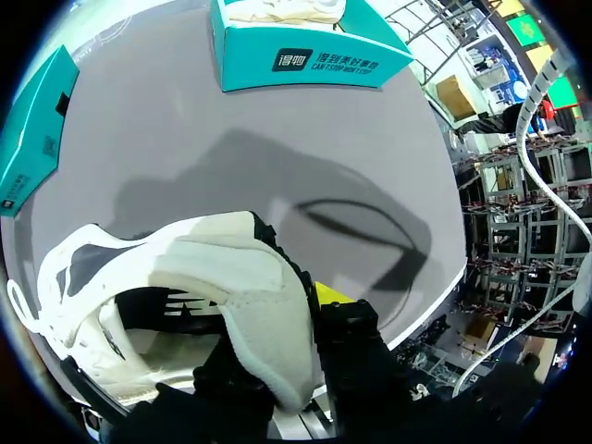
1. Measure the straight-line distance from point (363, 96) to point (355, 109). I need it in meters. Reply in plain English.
Between point (363, 96) and point (355, 109), the distance is 0.054 meters.
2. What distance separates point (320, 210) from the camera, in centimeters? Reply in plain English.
From where the picture was taken, point (320, 210) is about 31.9 centimeters away.
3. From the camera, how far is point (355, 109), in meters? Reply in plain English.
From where the picture was taken, point (355, 109) is about 0.360 meters away.
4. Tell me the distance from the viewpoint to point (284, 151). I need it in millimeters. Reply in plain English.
The estimated depth of point (284, 151) from the camera is 304 millimeters.
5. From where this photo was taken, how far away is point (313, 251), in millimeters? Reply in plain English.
The range from the camera to point (313, 251) is 311 millimeters.
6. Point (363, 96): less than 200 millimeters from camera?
no
